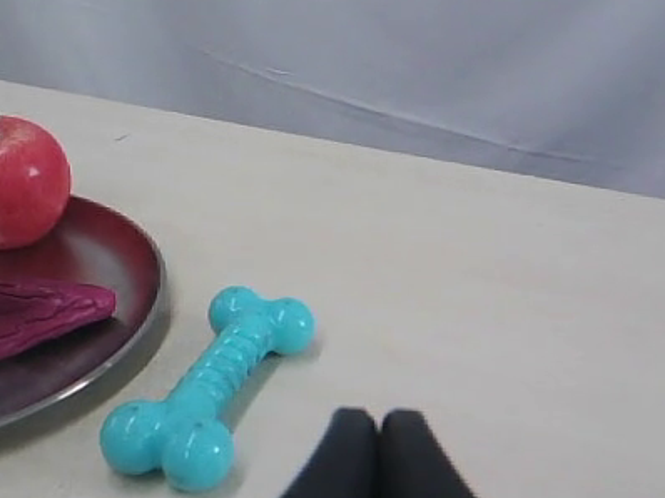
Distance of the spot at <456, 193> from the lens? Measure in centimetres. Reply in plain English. The estimated depth of the spot at <456, 193> from the camera is 65.1 cm.
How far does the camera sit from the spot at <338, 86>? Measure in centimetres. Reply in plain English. The camera sees the spot at <338, 86> at a depth of 109.9 cm.
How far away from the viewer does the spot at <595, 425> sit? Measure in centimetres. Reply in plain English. The distance from the camera to the spot at <595, 425> is 41.8 cm.
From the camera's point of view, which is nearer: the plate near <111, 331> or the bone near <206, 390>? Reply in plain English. Between the plate near <111, 331> and the bone near <206, 390>, the lens is nearest to the bone.
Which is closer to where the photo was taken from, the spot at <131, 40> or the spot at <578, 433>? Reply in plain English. Comparing the spot at <131, 40> and the spot at <578, 433>, the smaller distance from the camera belongs to the spot at <578, 433>.
